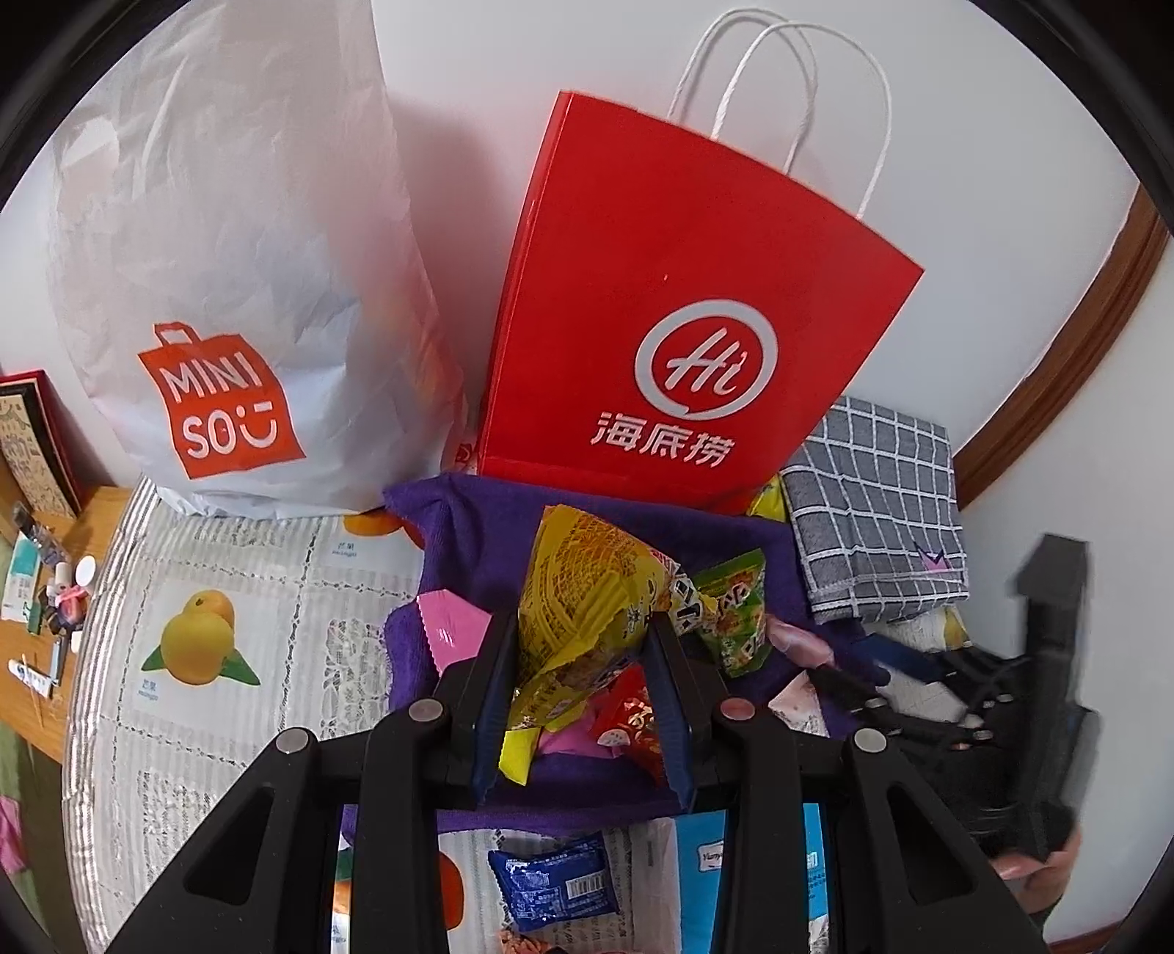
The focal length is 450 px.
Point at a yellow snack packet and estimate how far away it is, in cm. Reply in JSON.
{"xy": [593, 591], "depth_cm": 10.6}
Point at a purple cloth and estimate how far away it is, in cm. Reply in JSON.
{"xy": [478, 525], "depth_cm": 29.0}
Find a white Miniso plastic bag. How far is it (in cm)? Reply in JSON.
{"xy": [242, 293], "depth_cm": 12.5}
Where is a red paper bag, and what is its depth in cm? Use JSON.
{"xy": [690, 306], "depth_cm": 20.5}
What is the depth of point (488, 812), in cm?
17.1
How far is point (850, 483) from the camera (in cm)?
38.0
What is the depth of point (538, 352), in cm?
22.4
